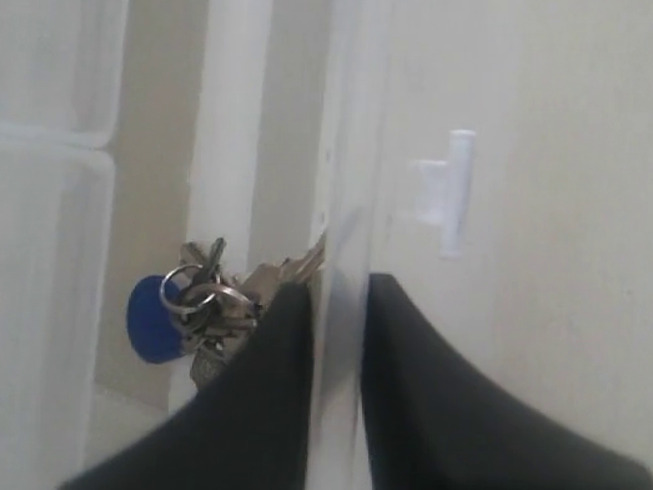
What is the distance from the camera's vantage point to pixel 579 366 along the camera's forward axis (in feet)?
0.733

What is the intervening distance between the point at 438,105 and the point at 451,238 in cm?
5.7

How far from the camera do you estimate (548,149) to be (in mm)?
233

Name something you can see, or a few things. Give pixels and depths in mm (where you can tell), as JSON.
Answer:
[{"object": "keys", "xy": [212, 303]}, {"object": "round blue fob", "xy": [154, 321]}, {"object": "handle", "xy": [453, 190], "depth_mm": 255}]

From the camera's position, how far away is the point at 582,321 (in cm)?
22.4

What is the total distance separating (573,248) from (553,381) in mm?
49

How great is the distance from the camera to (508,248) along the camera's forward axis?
0.792 ft

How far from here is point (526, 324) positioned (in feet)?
0.773

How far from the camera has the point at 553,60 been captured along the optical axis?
0.233m

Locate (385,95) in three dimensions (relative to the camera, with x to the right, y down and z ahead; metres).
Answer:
(0.027, -0.068, 0.275)

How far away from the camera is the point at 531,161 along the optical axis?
237mm

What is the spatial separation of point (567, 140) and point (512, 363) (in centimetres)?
8.6

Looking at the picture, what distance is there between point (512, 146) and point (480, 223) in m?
0.033

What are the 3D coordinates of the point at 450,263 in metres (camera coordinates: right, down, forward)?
(0.051, 0.007, 0.255)

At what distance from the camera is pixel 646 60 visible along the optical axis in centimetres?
21.3
